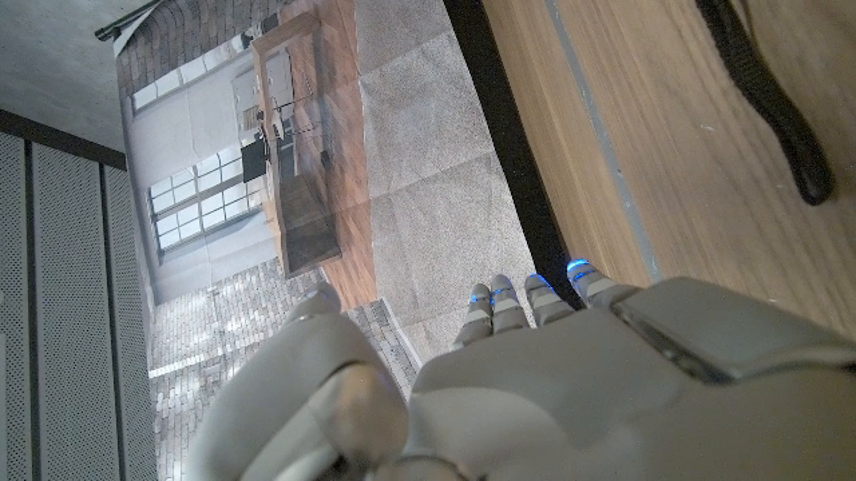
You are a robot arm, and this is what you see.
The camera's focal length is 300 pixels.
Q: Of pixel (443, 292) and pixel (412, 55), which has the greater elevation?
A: pixel (443, 292)
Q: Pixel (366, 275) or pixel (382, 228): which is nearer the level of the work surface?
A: pixel (382, 228)
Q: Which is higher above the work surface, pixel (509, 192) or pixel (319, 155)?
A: pixel (319, 155)
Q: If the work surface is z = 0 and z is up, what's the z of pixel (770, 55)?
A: ~0.0cm
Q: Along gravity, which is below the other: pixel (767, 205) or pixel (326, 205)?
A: pixel (767, 205)
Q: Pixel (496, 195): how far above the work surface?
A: ~7.9cm
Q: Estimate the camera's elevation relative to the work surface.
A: ~12.2cm
